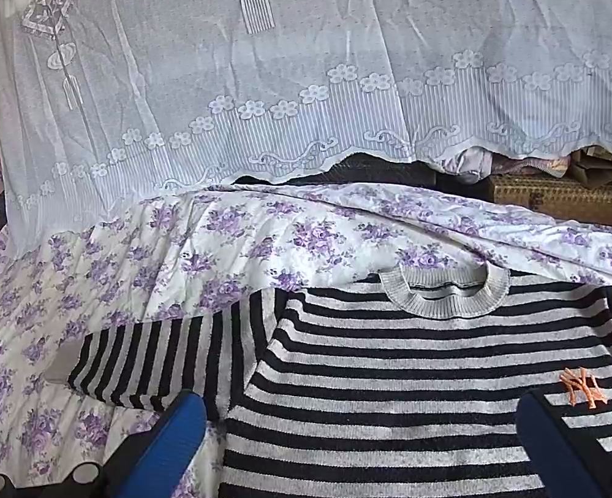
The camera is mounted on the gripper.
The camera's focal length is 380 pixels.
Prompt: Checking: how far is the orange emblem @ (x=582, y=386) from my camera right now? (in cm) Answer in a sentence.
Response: The orange emblem @ (x=582, y=386) has a depth from the camera of 26.9 cm.

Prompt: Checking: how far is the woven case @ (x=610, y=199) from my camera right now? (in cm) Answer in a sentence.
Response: The woven case @ (x=610, y=199) has a depth from the camera of 53.8 cm.

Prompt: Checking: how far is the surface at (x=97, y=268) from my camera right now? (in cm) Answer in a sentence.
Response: The surface at (x=97, y=268) has a depth from the camera of 59.4 cm.

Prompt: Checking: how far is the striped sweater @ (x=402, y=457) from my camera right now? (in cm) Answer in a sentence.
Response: The striped sweater @ (x=402, y=457) has a depth from the camera of 26.0 cm.

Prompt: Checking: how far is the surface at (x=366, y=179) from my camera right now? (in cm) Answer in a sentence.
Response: The surface at (x=366, y=179) has a depth from the camera of 70.5 cm.

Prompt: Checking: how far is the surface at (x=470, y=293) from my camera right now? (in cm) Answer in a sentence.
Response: The surface at (x=470, y=293) has a depth from the camera of 41.1 cm.

